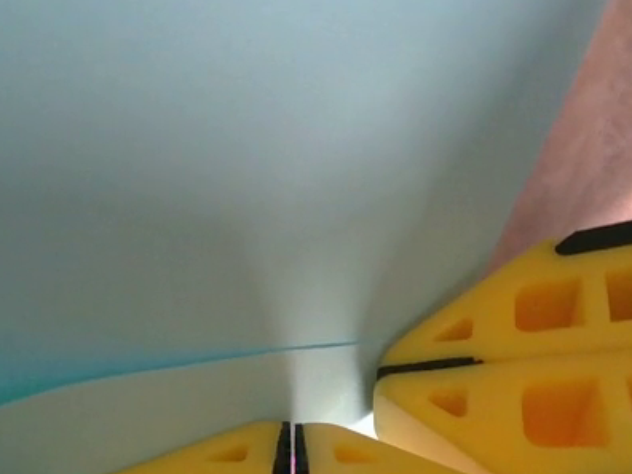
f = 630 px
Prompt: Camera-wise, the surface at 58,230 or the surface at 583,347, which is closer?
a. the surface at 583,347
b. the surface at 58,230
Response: b

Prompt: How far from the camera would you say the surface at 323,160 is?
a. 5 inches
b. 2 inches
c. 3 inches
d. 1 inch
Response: c

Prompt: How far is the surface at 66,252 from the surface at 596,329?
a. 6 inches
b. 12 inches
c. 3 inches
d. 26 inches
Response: c

